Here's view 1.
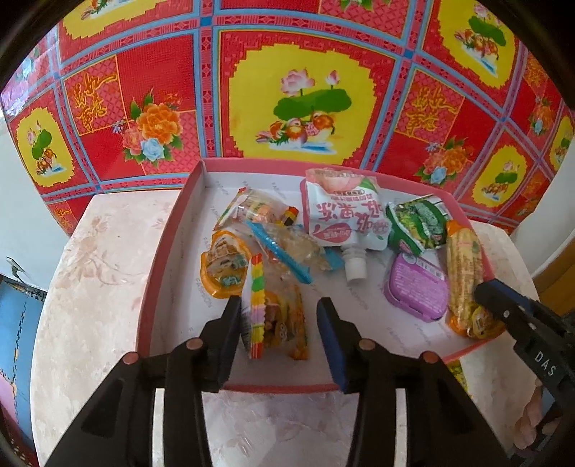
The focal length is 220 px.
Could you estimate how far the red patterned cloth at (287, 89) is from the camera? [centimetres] 13.3cm
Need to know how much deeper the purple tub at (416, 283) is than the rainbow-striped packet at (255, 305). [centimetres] 4.0cm
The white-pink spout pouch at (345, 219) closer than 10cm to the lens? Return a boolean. false
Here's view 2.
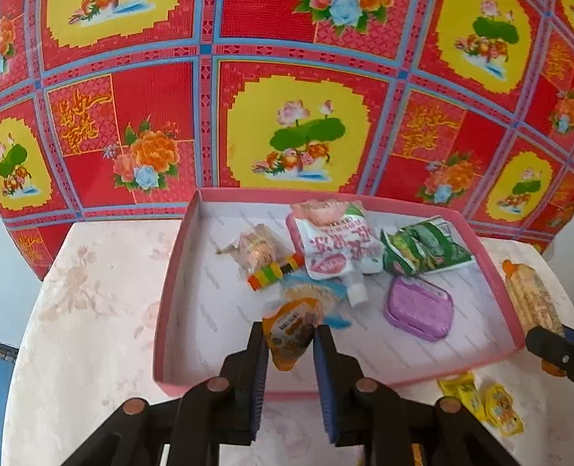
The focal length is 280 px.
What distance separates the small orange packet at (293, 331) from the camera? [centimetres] 10.7cm
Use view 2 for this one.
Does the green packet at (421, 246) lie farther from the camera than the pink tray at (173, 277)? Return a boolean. true
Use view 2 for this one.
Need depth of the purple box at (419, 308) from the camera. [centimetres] 18.5cm
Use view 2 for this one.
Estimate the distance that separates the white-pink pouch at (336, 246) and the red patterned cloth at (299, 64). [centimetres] 13.9cm
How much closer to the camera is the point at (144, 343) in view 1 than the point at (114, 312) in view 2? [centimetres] 8.0cm
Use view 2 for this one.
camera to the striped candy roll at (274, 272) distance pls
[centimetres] 20.3cm
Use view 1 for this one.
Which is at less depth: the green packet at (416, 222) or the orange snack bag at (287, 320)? the orange snack bag
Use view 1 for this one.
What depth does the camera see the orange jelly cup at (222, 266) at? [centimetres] 13.3cm
